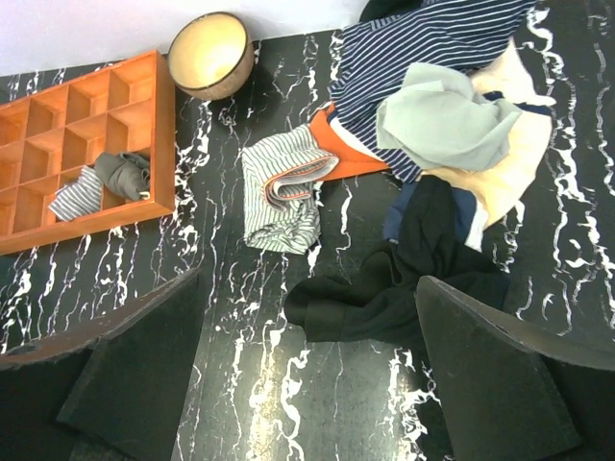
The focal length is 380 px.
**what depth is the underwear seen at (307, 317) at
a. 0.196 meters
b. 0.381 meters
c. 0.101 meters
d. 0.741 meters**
b

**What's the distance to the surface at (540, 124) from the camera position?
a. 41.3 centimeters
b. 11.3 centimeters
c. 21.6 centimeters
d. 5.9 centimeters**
a

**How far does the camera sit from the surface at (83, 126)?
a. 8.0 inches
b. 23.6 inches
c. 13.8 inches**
b

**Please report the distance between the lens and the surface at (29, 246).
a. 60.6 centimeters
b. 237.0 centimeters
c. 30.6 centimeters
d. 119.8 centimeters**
a

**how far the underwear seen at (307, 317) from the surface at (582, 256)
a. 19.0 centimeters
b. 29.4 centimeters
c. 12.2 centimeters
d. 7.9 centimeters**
b

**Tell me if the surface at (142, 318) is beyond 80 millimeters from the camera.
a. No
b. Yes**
b

